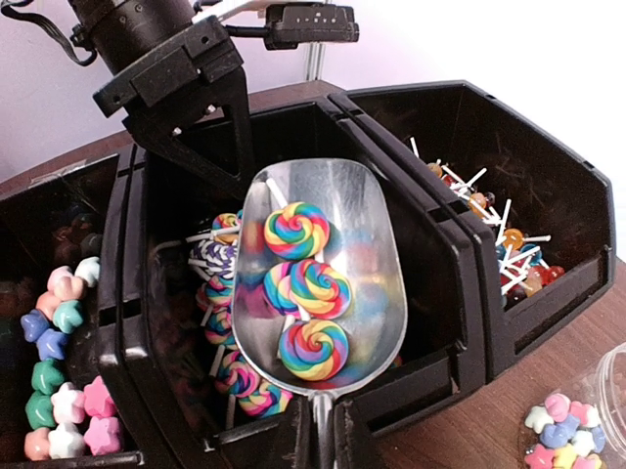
1. What should the robot do to move the silver metal scoop at (x=362, y=251) to where the swirl lollipop at (x=314, y=347) is? Give the distances along the camera's left/right, up/down and forward/back. Answer in m. Count right and down and forward as positive. Answer in JSON.
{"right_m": -0.018, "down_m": 0.030, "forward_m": -0.024}
2. Compared with 0.0092 meters, is the swirl lollipop wider? Answer in JSON.
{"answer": true}
